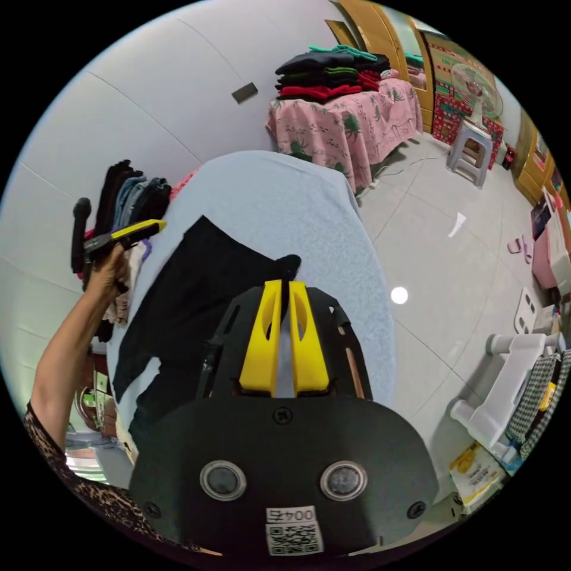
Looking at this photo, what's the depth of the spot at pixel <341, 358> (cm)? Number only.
6.8
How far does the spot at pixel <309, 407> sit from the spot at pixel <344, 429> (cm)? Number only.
1.4
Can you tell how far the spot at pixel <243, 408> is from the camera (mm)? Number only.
46
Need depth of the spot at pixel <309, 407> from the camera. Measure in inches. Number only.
1.8
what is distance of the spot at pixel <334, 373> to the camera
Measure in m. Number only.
0.063
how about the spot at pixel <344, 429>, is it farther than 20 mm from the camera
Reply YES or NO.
YES.
